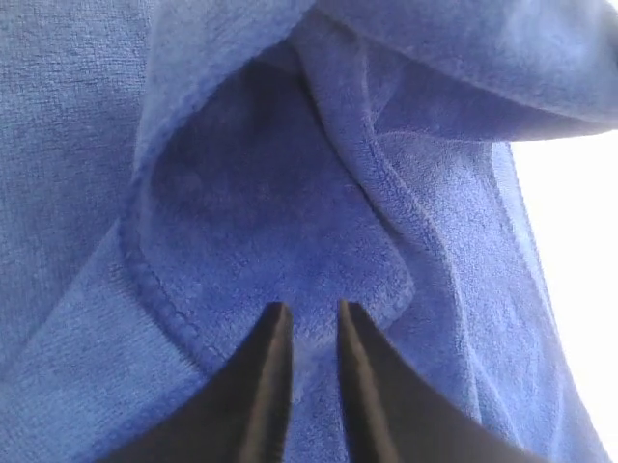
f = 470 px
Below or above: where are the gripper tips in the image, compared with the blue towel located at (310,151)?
Below.

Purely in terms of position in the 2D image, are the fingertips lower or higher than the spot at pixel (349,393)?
Higher.

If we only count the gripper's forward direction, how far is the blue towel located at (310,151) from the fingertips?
About 8.3 cm.

